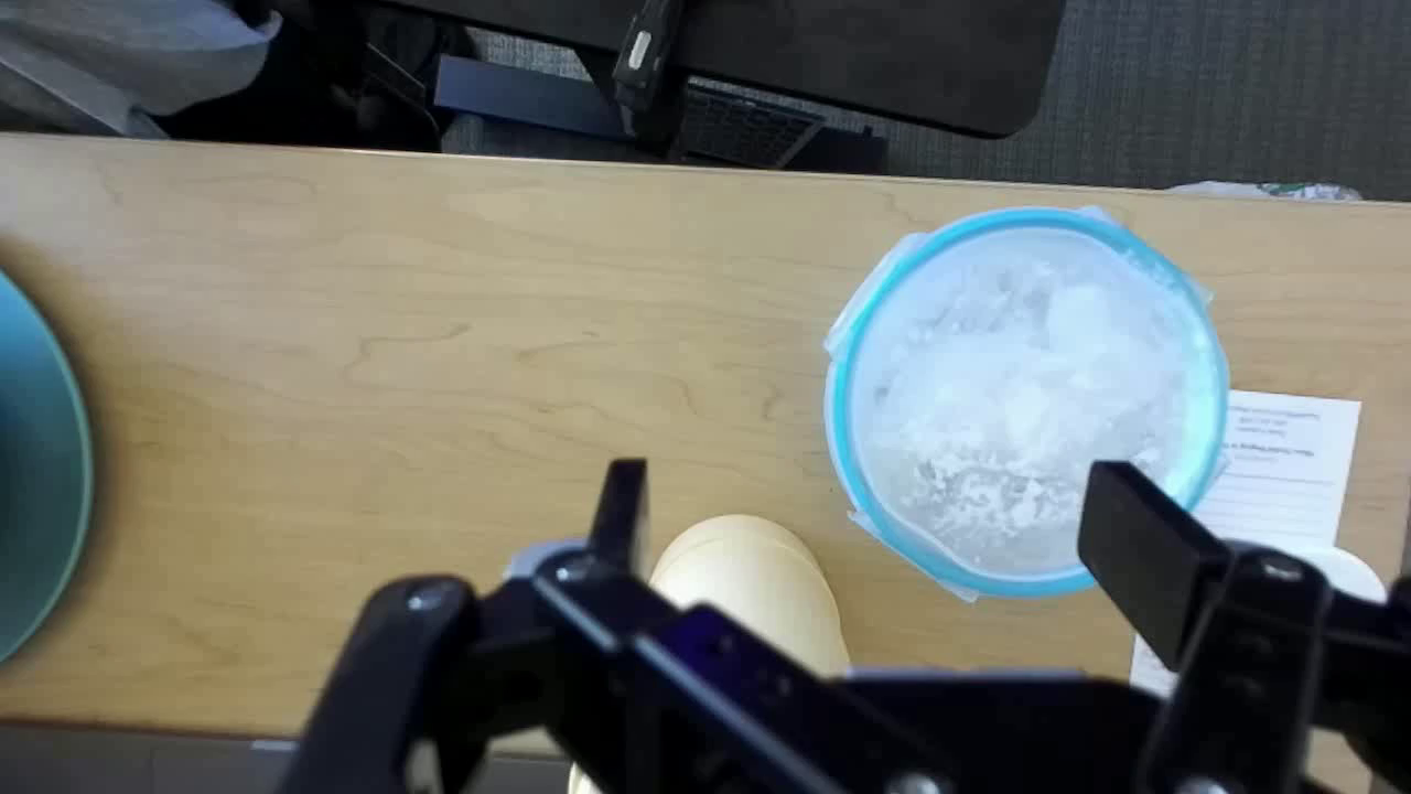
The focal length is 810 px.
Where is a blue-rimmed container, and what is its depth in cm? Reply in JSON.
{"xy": [1024, 386], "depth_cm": 34.3}
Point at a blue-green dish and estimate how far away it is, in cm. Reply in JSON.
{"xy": [38, 474], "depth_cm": 42.1}
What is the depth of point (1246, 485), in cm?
41.4
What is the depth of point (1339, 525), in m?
0.416
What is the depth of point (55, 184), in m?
0.417
